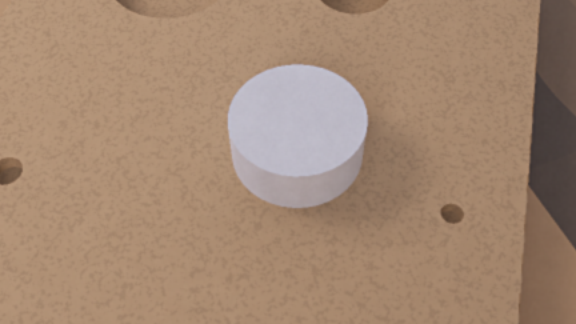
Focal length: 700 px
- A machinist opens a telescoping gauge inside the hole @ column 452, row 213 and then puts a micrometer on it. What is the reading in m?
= 0.007
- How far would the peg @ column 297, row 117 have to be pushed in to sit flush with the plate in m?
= 0.019
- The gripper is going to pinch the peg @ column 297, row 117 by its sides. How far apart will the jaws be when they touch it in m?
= 0.045
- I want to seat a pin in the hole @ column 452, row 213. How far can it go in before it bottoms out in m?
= 0.005
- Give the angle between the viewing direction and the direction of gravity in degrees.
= 34
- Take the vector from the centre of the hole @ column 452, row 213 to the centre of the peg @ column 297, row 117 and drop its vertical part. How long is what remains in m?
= 0.056
